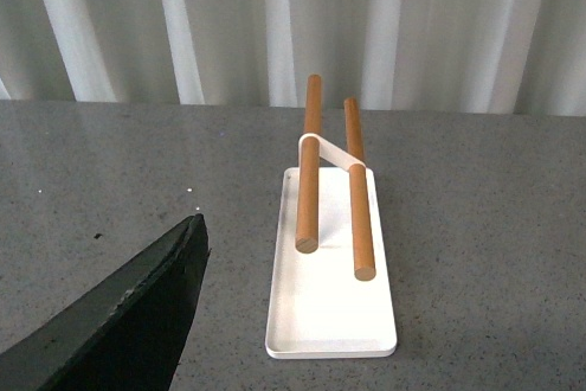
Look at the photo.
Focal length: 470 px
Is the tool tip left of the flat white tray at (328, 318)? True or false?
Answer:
false
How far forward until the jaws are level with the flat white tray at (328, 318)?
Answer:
Around 19.2 cm forward.
